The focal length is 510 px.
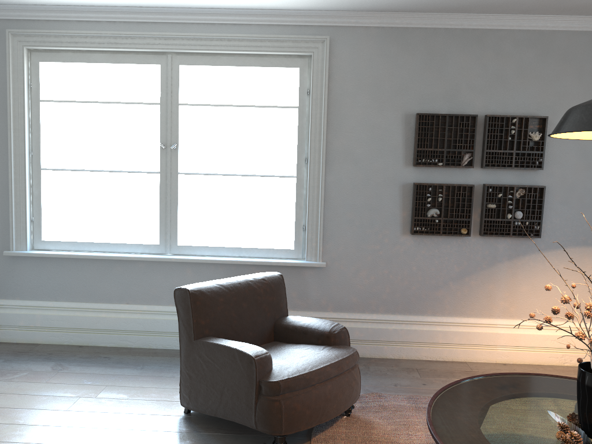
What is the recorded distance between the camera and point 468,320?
4.18m

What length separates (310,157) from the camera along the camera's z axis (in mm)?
4110

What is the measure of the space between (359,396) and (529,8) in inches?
119

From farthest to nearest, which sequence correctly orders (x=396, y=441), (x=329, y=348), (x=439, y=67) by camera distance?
(x=439, y=67) → (x=329, y=348) → (x=396, y=441)

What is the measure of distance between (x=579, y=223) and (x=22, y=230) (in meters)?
4.53

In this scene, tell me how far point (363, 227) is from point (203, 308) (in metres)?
1.63

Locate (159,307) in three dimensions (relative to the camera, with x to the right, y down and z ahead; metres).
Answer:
(-1.13, 0.74, 4.26)

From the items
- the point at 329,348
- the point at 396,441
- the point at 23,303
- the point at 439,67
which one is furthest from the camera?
the point at 23,303

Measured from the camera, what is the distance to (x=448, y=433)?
2017 mm

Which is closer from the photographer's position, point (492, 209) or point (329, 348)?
point (329, 348)

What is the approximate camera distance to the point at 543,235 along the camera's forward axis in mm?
4108

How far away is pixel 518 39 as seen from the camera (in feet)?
13.1

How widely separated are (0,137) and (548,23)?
4.45m

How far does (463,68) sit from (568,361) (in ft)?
8.20

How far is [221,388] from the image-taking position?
282 centimetres

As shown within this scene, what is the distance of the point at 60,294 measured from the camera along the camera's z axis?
14.1 feet

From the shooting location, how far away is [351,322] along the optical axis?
4207mm

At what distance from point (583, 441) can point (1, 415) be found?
306cm

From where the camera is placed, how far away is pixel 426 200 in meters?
4.05

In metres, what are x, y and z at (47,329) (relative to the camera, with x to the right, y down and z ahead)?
(-2.08, 0.93, 4.29)

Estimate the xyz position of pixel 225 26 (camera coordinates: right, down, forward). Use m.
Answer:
(-0.56, -1.52, 4.06)

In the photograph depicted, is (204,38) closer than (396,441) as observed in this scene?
No
